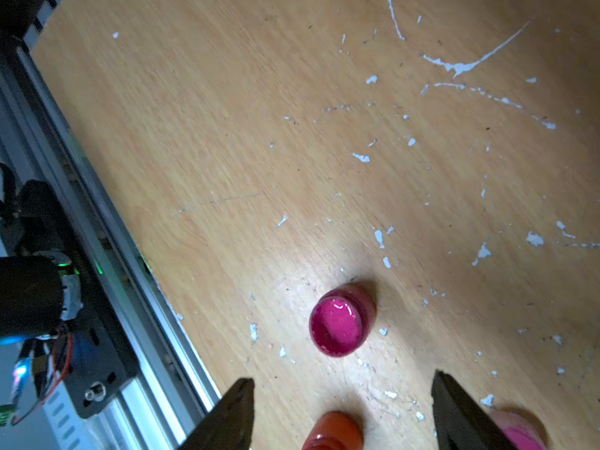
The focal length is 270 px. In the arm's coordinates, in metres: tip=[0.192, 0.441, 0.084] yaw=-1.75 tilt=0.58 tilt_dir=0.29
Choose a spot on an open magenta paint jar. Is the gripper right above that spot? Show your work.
Open magenta paint jar: pixel (336, 322)
Spot straight below the gripper: (363, 346)
Gap right in the image: about -0.014 m
Gap up in the image: about 0.011 m
Image right, in the arm's axes = (cos(yaw), sin(yaw)) = (cos(-1.75), sin(-1.75)) = (-0.178, -0.984)
Image up, in the arm's axes = (-sin(yaw), cos(yaw)) = (0.984, -0.178)
Move = gap right * image right + gap up * image up = -0.014 * (-0.178, -0.984) + 0.011 * (0.984, -0.178) = (0.013, 0.012) m
New position = tip + move = (0.192, 0.441) + (0.013, 0.012) = (0.205, 0.453) m
Distance to move = sqrt(0.013^2 + 0.012^2) = 0.018 m
Lined up (within 0.02 m)? 0.018 < 0.02, so yes
